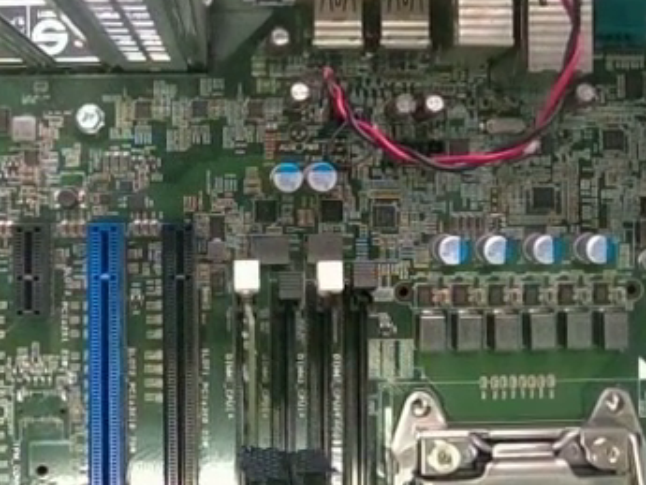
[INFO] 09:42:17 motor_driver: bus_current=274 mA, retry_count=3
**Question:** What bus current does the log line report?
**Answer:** The log line reports a bus current of 274 mA.

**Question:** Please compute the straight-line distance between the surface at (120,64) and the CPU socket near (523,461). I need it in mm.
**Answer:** 158 mm

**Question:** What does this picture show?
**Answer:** It shows a close view of a green computer motherboard with expansion slots, memory slots, capacitors, a metal socket bracket and a twisted red and black cable.

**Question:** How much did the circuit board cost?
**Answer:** Can't tell from the photo.

